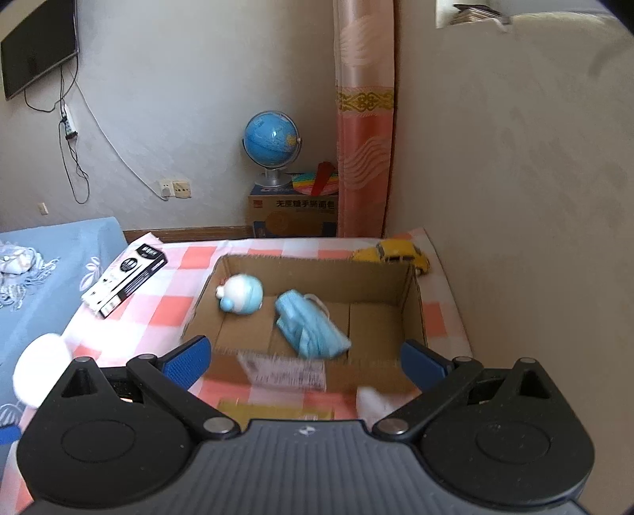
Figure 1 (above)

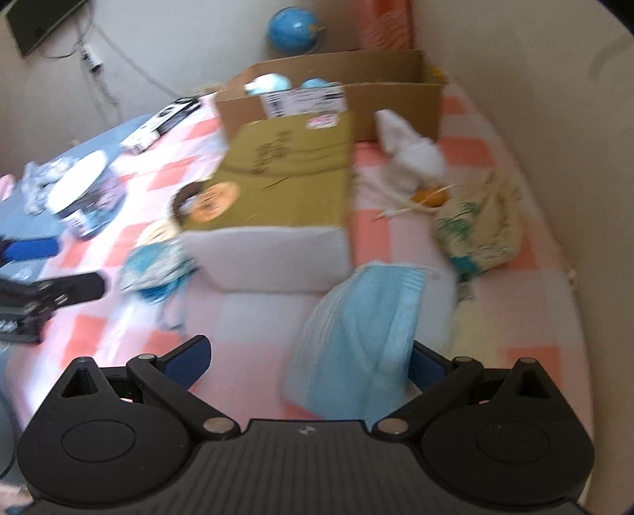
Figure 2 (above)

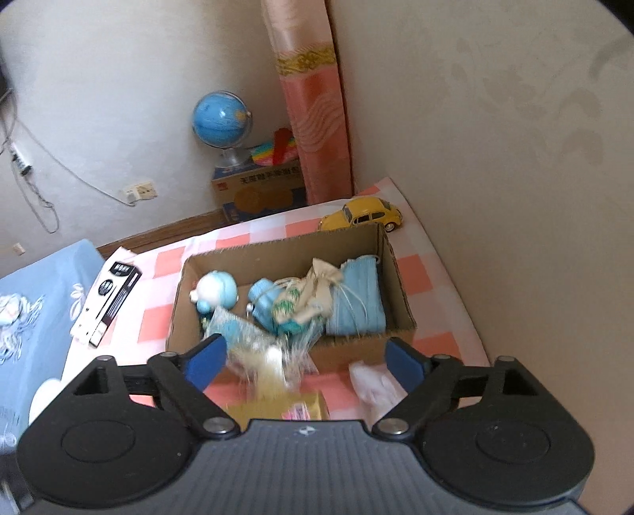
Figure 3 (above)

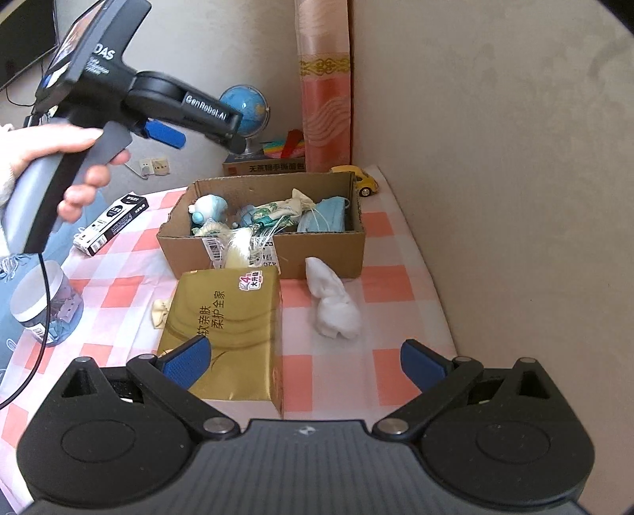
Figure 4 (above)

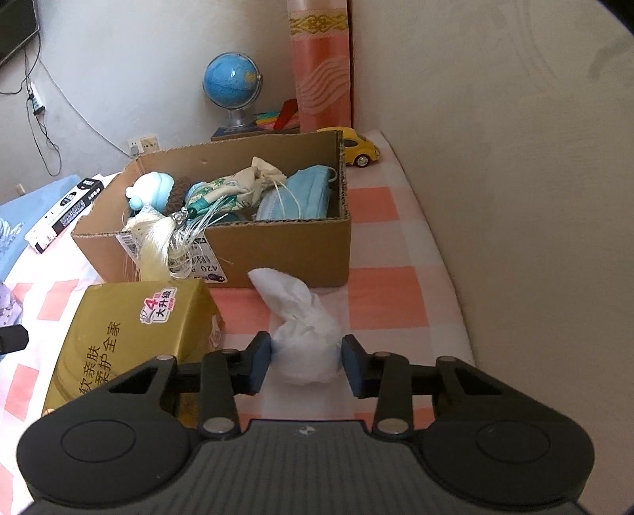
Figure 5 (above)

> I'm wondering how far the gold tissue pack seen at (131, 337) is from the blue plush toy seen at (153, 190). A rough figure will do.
About 18 cm, straight-line.
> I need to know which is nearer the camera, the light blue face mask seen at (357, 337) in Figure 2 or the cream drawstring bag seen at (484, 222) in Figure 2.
The light blue face mask, it seems.
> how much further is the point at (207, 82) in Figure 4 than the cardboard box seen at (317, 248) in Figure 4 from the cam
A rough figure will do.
About 73 cm further away.
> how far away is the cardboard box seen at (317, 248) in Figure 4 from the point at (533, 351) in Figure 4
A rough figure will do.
I'd say 22 cm.
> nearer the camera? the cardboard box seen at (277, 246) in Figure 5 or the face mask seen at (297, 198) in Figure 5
That would be the cardboard box.
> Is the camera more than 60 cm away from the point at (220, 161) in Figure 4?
yes
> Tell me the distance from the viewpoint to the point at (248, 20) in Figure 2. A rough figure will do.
The camera is 89 cm from the point at (248, 20) in Figure 2.
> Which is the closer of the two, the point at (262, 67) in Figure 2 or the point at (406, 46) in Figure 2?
The point at (262, 67) in Figure 2, by the look of it.
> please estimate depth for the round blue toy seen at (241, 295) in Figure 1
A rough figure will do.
Roughly 33 cm.
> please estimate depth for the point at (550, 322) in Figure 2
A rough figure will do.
Approximately 14 cm.
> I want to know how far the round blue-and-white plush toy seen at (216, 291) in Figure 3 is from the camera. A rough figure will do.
It's 31 cm away.
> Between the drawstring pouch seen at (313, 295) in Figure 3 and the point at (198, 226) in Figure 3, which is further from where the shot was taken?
The point at (198, 226) in Figure 3 is farther.
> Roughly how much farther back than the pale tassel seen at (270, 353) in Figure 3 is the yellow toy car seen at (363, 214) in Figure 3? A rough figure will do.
It's 15 cm deeper.
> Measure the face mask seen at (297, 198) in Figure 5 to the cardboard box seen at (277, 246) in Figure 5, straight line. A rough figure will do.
It's about 7 cm.
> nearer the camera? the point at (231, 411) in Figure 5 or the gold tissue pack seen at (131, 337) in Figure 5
It looks like the point at (231, 411) in Figure 5 is nearer.
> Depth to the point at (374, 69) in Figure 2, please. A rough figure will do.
The camera is 30 cm from the point at (374, 69) in Figure 2.
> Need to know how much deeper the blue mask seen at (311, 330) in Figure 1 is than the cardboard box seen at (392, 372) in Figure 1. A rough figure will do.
7 cm behind.
